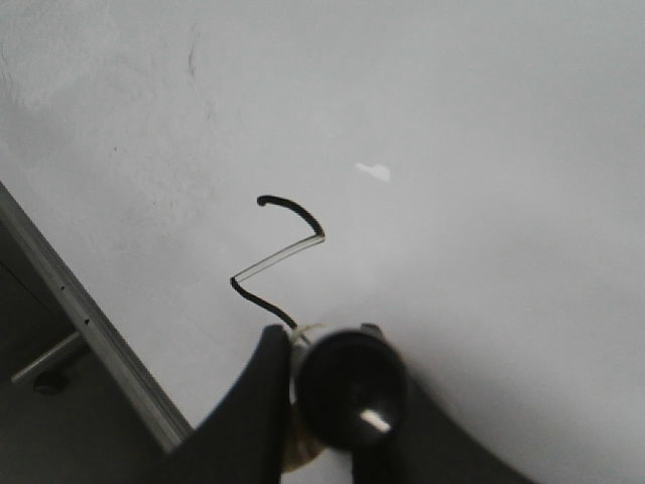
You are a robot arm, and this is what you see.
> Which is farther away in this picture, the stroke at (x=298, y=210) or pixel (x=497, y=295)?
stroke at (x=298, y=210)
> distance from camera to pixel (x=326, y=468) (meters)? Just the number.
0.190
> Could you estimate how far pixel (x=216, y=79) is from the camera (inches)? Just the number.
8.6
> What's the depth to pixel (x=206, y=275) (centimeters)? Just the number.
22.4
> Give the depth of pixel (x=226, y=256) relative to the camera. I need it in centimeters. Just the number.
21.6
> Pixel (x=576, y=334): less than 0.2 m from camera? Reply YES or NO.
YES.
